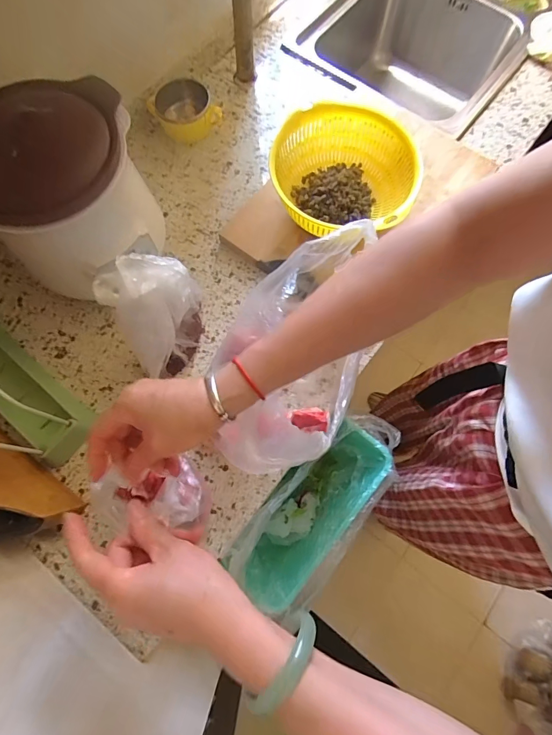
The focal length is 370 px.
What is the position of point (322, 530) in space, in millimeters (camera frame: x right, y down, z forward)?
(69, 242, 549)

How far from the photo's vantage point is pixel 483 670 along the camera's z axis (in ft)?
3.576

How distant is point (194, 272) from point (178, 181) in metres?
0.182

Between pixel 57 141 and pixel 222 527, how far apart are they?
1.654 ft

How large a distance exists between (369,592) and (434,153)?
1275mm

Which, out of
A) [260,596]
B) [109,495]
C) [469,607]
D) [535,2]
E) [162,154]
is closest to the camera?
[109,495]

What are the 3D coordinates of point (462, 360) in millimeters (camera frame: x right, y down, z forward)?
(293, -11, 581)

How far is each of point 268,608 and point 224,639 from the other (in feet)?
0.999

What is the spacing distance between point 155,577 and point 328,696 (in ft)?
0.447

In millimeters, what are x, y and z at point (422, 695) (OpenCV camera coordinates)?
(423, 949, 1070)

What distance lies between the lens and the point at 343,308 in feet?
0.905

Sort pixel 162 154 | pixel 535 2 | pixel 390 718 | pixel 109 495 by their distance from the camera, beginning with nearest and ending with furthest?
pixel 390 718, pixel 109 495, pixel 162 154, pixel 535 2

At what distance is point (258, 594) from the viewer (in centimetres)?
51.9

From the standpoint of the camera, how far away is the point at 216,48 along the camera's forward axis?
70.2 centimetres

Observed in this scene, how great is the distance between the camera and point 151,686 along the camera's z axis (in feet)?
1.309

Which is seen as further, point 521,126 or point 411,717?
point 521,126

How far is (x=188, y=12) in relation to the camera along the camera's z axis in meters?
0.622

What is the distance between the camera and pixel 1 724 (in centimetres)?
26.2

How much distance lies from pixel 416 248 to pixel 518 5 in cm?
122.8

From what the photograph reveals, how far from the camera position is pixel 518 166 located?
0.235 metres

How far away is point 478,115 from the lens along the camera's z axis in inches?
27.28

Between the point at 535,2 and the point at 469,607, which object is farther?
the point at 469,607

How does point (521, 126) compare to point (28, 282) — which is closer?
point (28, 282)
